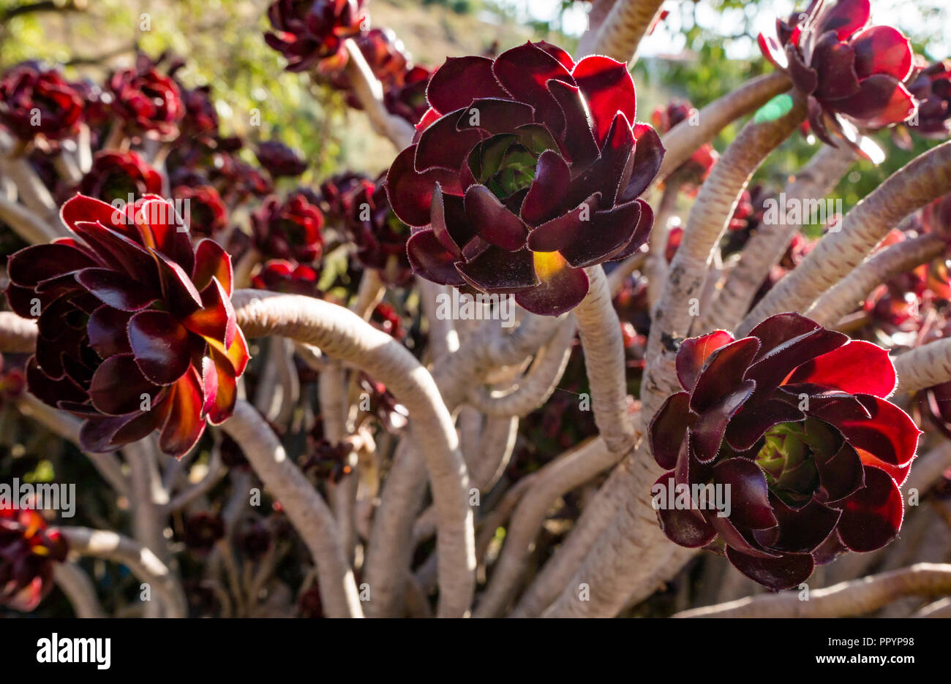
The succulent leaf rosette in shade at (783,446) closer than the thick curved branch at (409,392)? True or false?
True
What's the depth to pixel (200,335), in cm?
Around 60.2 cm
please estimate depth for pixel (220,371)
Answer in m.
Around 0.616 m
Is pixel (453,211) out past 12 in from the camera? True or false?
True
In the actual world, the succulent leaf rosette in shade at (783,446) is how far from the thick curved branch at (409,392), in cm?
Around 27.4 cm
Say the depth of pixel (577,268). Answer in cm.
Around 59.1 cm
